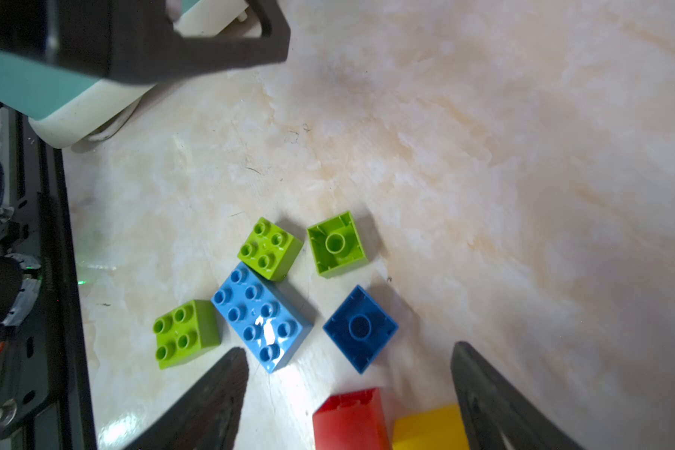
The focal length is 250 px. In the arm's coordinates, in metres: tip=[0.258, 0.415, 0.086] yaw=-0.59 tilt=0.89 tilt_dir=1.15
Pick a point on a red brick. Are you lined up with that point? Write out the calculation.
Red brick: at (349, 418)
Spot straight below the gripper: (368, 351)
Gap right in the image ≈ -0.009 m
Gap up in the image ≈ -0.026 m
Image right, in the arm's axes = (cos(yaw), sin(yaw)) = (cos(-0.59), sin(-0.59)) = (0.831, -0.556)
Image up, in the arm's axes = (-sin(yaw), cos(yaw)) = (0.556, 0.831)
Move = gap right × image right + gap up × image up = -0.009 × (0.831, -0.556) + (-0.026) × (0.556, 0.831) = (-0.022, -0.017) m
Target = tip + move = (0.258, 0.415) + (-0.022, -0.017) = (0.236, 0.398) m
Distance to move = √((-0.022)² + (-0.017)²) = 0.028 m
Lined up (within 0.02 m)? 0.028 ≥ 0.02, so no
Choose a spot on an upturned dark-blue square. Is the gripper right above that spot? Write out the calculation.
Upturned dark-blue square: at (360, 330)
Spot straight below the gripper: (368, 351)
Gap right in the image ≈ -0.004 m
Gap up in the image ≈ 0.011 m
Image right, in the arm's axes = (cos(yaw), sin(yaw)) = (cos(-0.59), sin(-0.59)) = (0.831, -0.556)
Image up, in the arm's axes = (-sin(yaw), cos(yaw)) = (0.556, 0.831)
Move = gap right × image right + gap up × image up = -0.004 × (0.831, -0.556) + 0.011 × (0.556, 0.831) = (0.003, 0.011) m
Target = tip + move = (0.258, 0.415) + (0.003, 0.011) = (0.261, 0.426) m
Distance to move = √(0.003² + 0.011²) = 0.011 m
Lined up (within 0.02 m)? 0.011 < 0.02, so yes
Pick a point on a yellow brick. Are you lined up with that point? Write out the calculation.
Yellow brick: at (430, 427)
Spot straight below the gripper: (368, 351)
Gap right in the image ≈ 0.030 m
Gap up in the image ≈ -0.029 m
Image right, in the arm's axes = (cos(yaw), sin(yaw)) = (cos(-0.59), sin(-0.59)) = (0.831, -0.556)
Image up, in the arm's axes = (-sin(yaw), cos(yaw)) = (0.556, 0.831)
Move = gap right × image right + gap up × image up = 0.030 × (0.831, -0.556) + (-0.029) × (0.556, 0.831) = (0.009, -0.041) m
Target = tip + move = (0.258, 0.415) + (0.009, -0.041) = (0.267, 0.374) m
Distance to move = √(0.009² + (-0.041)²) = 0.042 m
Lined up (within 0.02 m)? 0.042 ≥ 0.02, so no
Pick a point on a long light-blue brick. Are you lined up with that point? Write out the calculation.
Long light-blue brick: at (262, 315)
Spot straight below the gripper: (368, 351)
Gap right in the image ≈ -0.065 m
Gap up in the image ≈ 0.018 m
Image right, in the arm's axes = (cos(yaw), sin(yaw)) = (cos(-0.59), sin(-0.59)) = (0.831, -0.556)
Image up, in the arm's axes = (-sin(yaw), cos(yaw)) = (0.556, 0.831)
Move = gap right × image right + gap up × image up = -0.065 × (0.831, -0.556) + 0.018 × (0.556, 0.831) = (-0.044, 0.051) m
Target = tip + move = (0.258, 0.415) + (-0.044, 0.051) = (0.214, 0.466) m
Distance to move = √((-0.044)² + 0.051²) = 0.067 m
Lined up (within 0.02 m)? 0.067 ≥ 0.02, so no
